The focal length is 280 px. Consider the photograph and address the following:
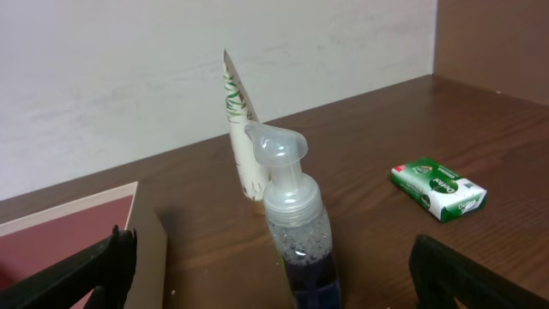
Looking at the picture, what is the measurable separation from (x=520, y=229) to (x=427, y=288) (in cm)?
27.4

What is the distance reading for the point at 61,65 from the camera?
1.620 ft

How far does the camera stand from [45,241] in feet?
1.046

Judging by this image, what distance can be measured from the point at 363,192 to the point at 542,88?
382 millimetres

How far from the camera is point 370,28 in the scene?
23.94 inches

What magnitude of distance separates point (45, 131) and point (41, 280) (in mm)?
617

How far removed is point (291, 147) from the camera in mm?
180

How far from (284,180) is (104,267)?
119mm

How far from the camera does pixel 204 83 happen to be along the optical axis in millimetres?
571

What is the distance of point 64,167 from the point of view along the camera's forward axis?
57.4cm

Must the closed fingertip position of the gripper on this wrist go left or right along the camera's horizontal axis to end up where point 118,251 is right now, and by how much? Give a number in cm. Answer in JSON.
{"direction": "left", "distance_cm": 4.7}

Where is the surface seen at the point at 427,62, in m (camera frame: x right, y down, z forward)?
(0.384, -0.224, 0.681)

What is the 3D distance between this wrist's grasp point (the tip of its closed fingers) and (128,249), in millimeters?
47

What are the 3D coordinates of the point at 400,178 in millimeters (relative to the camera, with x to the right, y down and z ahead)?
(160, 32, 347)

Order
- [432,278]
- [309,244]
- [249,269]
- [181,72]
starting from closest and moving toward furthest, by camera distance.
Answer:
1. [432,278]
2. [309,244]
3. [249,269]
4. [181,72]

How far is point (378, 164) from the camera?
41.3 cm

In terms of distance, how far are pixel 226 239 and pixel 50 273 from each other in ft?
0.955

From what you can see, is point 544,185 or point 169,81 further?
point 169,81

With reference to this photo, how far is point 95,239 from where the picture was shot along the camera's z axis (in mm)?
331

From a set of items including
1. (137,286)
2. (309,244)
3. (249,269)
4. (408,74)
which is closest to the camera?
(309,244)

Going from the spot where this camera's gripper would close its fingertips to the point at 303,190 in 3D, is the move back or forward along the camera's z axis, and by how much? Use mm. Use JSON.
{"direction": "forward", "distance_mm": 89}

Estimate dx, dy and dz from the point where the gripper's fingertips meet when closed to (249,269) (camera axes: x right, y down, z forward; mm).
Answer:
(-24, 90, 205)

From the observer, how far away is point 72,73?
50.3 cm

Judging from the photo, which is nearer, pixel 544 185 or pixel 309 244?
pixel 309 244

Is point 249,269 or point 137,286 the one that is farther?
point 249,269

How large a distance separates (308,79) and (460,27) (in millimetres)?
335

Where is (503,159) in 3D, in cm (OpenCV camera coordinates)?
(30.8, 0.8, 36.6)
